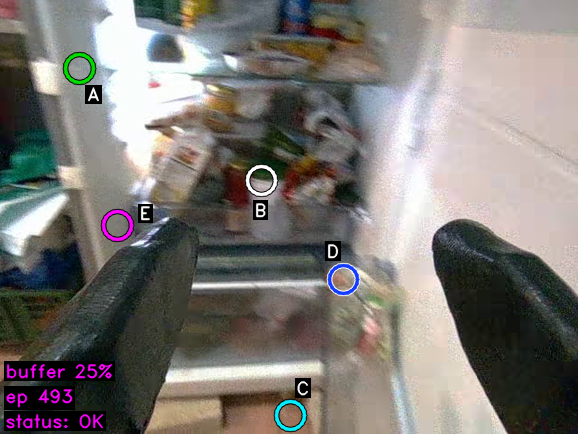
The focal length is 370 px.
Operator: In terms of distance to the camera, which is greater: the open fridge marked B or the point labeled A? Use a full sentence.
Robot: When the open fridge marked B and the point labeled A are compared by camera distance, the farther is the open fridge marked B.
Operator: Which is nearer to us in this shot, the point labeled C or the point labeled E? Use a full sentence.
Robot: Looking at the point labeled C and the point labeled E, the camera sits closer to the point labeled E.
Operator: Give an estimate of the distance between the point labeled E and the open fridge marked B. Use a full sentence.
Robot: The real-world distance between the point labeled E and the open fridge marked B is approximately 281 mm.
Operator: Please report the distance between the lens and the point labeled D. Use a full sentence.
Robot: The camera sees the point labeled D at a depth of 575 mm.
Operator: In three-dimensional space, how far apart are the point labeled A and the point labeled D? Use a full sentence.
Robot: The real-world distance between the point labeled A and the point labeled D is approximately 499 mm.
